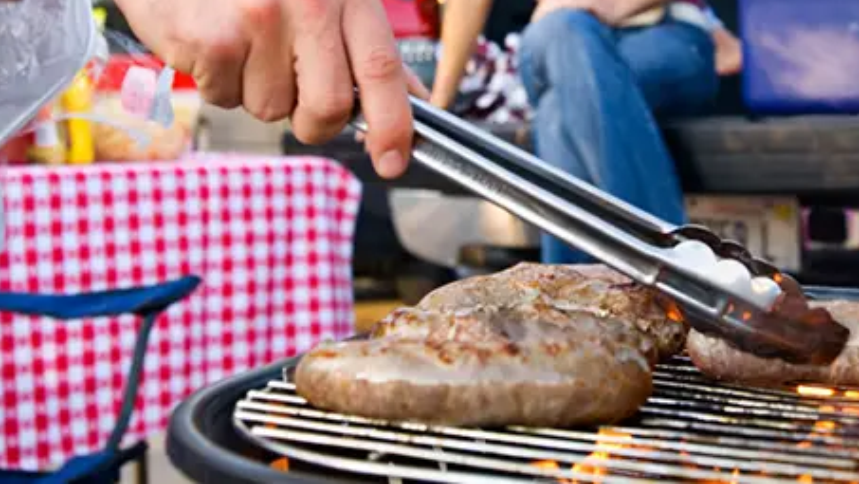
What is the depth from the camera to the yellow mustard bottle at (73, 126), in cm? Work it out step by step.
Opposite edges: (82, 69), (85, 164)
Real size across the view ≈ 28.2 cm
Size in pixels = √((85 − 82)² + (164 − 69)²) = 95 px
Focal length ≈ 1350 px
Depth = focal length × real size ÷ size in pixels = 1350 × 28.2 ÷ 95 = 400.7 cm
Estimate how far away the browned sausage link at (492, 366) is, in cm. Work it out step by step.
Opposite edges: (295, 364), (652, 368)
Real size across the view ≈ 37.0 cm
Size in pixels = √((652 − 295)² + (368 − 364)²) = 357 px
Depth = focal length × real size ÷ size in pixels = 1350 × 37.0 ÷ 357 = 139.9 cm
